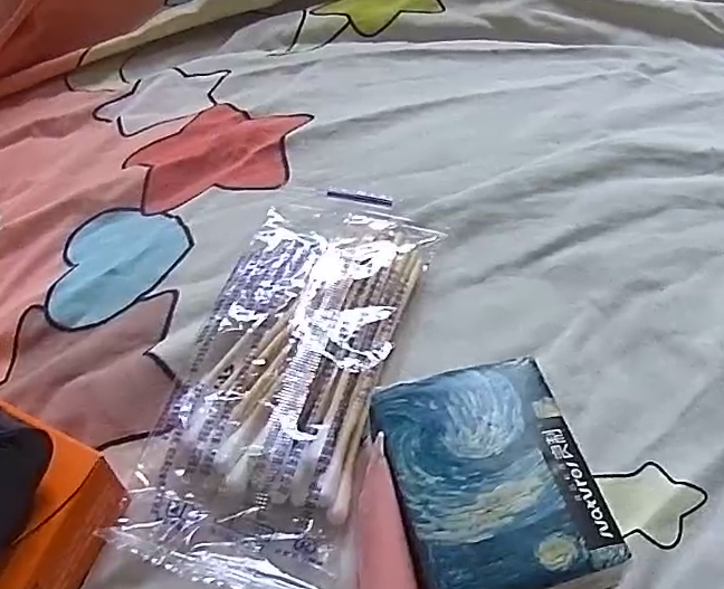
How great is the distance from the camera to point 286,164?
282mm

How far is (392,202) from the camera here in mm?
245

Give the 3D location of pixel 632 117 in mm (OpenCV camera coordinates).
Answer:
(116, -85, 289)

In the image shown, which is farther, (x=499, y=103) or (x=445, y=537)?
(x=499, y=103)

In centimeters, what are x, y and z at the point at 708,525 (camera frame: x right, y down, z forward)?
(9.0, 5.9, 15.6)

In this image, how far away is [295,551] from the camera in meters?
0.163

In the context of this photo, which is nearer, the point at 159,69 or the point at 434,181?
the point at 434,181

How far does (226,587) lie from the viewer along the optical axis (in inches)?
6.36

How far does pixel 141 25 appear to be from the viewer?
38.5 centimetres

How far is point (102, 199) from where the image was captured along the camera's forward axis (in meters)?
0.279

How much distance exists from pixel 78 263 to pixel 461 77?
191 mm

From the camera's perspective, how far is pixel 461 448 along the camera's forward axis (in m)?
0.158

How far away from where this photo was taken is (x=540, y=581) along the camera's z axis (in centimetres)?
13.2

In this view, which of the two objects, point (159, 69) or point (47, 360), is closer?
point (47, 360)

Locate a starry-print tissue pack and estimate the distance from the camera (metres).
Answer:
(497, 484), 0.149 metres

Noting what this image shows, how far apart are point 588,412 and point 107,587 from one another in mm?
144

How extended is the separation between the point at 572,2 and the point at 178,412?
0.307m

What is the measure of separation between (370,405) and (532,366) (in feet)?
0.143
